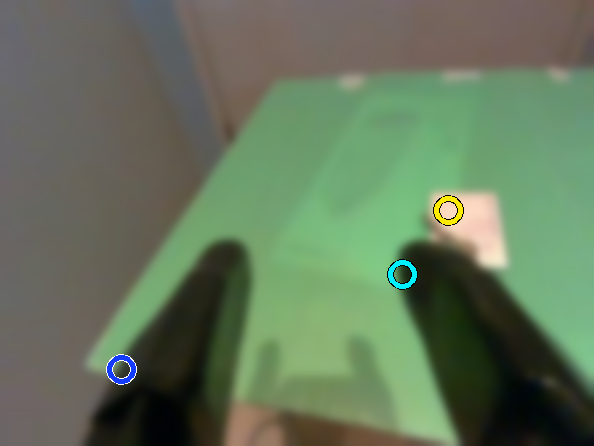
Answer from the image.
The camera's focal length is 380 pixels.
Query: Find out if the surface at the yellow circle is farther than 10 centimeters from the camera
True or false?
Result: True
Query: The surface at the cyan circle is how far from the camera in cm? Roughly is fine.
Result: 10 centimeters
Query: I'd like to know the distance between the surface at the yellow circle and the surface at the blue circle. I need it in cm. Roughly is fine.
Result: 29 centimeters
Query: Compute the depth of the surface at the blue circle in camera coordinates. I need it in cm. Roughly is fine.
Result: 6 centimeters
